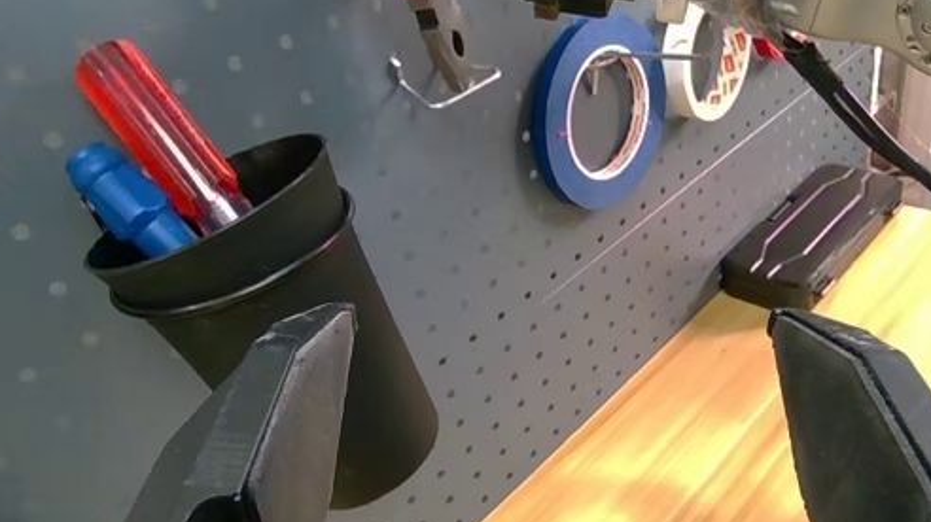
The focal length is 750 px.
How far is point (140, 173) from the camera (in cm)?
25.9
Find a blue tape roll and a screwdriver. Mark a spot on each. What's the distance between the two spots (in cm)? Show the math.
Blue tape roll: pixel (593, 188), depth ≈ 46.4 cm
Screwdriver: pixel (122, 82), depth ≈ 25.4 cm
Offset in the image plane ≈ 18.4 cm
Depth offset = 46.4 − 25.4 = 21.0 cm
Straight-line distance = √(offset in the image plane² + depth offset²) = √(18.4² + 21.0²) = 27.9 cm
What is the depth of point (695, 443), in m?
0.519
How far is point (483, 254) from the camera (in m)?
0.431
